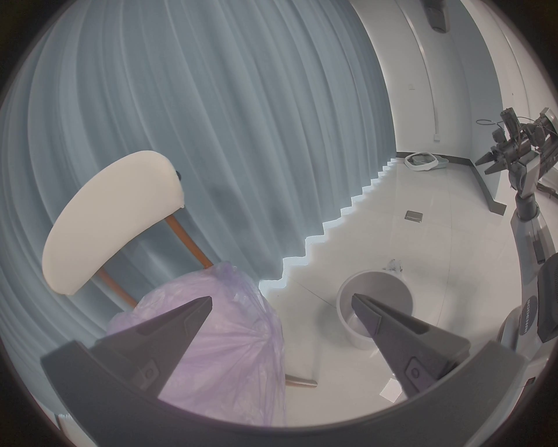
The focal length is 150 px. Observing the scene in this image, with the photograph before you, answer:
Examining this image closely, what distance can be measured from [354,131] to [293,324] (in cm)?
128.3

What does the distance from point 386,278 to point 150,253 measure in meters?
0.828

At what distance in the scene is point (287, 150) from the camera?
689mm

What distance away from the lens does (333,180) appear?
905 millimetres

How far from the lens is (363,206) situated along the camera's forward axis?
1.154m

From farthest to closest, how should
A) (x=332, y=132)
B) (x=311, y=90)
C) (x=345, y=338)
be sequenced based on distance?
(x=332, y=132)
(x=311, y=90)
(x=345, y=338)

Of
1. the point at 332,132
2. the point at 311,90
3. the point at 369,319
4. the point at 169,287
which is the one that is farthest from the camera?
the point at 332,132

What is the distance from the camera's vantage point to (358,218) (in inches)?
41.95

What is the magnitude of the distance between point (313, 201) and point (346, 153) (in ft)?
1.483

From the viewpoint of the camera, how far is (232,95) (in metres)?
0.449

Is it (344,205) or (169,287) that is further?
(344,205)

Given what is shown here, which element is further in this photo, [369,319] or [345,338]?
[345,338]

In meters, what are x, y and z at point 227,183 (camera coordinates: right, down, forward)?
(-0.199, -0.155, 0.549)

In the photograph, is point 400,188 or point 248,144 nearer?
point 248,144

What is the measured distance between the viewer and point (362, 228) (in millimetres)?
963

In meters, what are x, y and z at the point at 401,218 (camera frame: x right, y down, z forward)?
(0.857, -0.034, 0.871)

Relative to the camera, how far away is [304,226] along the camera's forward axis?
90.2 cm

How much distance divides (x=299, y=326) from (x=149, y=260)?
25.45 inches

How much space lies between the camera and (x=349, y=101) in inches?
31.57

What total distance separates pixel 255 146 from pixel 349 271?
2.564 feet

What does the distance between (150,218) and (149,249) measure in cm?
18.7

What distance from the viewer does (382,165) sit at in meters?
1.382

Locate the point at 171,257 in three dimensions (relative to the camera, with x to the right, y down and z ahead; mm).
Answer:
(-398, 125, 473)
